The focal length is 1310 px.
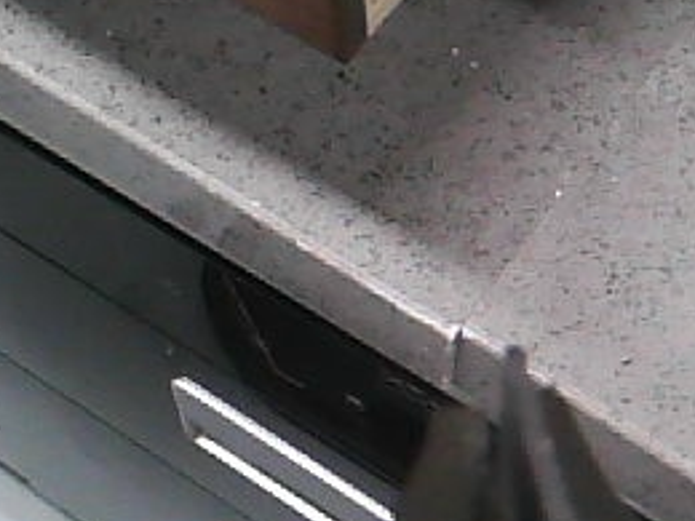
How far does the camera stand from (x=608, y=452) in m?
0.386

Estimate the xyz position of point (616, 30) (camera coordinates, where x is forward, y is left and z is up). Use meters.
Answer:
(0.443, -0.092, 0.079)

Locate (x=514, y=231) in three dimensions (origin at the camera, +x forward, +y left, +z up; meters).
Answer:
(0.405, -0.052, 0.009)

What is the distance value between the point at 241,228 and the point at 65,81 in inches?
2.95

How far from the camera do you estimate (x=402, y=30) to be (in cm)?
44.3

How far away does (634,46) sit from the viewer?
44.0 cm

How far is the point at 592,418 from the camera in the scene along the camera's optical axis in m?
0.377

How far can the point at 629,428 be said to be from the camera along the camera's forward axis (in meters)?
0.374

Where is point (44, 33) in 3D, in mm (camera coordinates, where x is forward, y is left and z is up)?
(442, 99, 75)

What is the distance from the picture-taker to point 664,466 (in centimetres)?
37.1

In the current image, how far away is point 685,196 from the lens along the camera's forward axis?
1.348 feet

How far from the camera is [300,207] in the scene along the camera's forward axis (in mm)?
409

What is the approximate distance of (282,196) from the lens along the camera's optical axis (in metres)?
0.412
